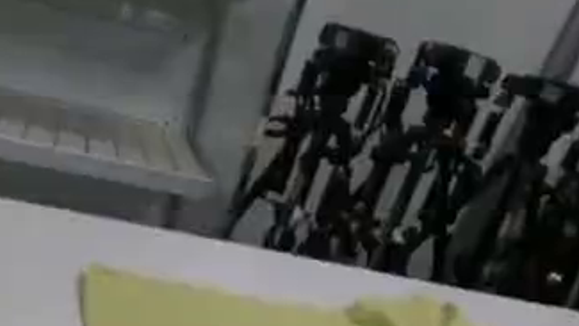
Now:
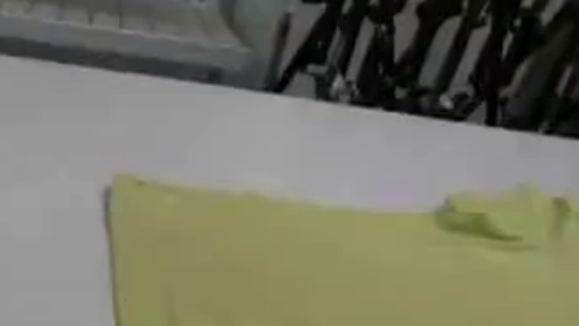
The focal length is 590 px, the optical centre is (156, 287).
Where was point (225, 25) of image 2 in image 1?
[189, 152]
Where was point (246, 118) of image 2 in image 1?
[213, 273]
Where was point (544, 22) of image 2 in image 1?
[483, 169]
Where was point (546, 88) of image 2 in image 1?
[489, 229]
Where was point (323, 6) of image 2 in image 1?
[283, 140]
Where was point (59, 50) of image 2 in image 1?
[23, 161]
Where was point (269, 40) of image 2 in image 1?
[236, 167]
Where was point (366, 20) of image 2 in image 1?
[324, 159]
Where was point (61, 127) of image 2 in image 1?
[16, 282]
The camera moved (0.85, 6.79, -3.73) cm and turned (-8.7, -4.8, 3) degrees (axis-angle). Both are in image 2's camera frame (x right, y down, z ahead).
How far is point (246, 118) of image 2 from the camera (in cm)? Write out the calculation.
In image 1: (213, 273)
Lens distortion: small
With the camera's turn undone = (213, 273) rotated by (8.7, 4.8, -3) degrees = (262, 177)
Disparity in y = 177 − 118 = 59 px
Pixels from centre = 177 − 287 = -110 px
Depth = (focal length × move down − pixels from centre × move ahead) / disparity = (590 × 6.79 − (-110) × (-3.73)) / 59 = (4006.1 − 410.3) / 59 = 3595.8 / 59 = 60.9 cm
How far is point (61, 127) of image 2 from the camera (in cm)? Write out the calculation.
In image 1: (16, 282)
Lens distortion: small
With the camera's turn undone = (16, 282) rotated by (8.7, 4.8, -3) degrees = (64, 198)
Disparity in y = 198 − 127 = 71 px
Pixels from centre = 198 − 287 = -89 px
Depth = (focal length × move down − pixels from centre × move ahead) / disparity = (590 × 6.79 − (-89) × (-3.73)) / 71 = (4006.1 − 331.97) / 71 = 3674.13 / 71 = 51.7 cm
